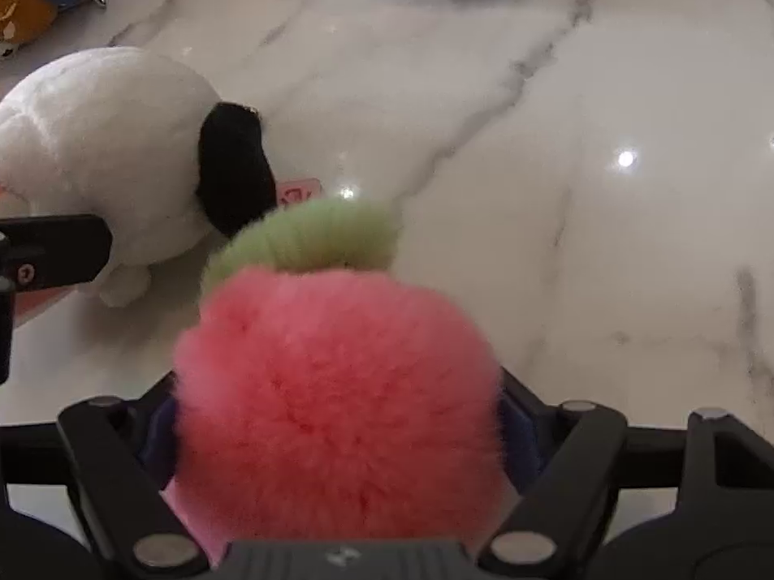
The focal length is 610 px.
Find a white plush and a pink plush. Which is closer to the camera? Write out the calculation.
White plush: pixel (89, 139), depth ≈ 15.2 cm
Pink plush: pixel (341, 380), depth ≈ 10.1 cm
Depths: 10.1 < 15.2
Closer: pink plush
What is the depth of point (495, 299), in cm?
18.5
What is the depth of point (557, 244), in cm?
19.3
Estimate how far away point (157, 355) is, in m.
0.186
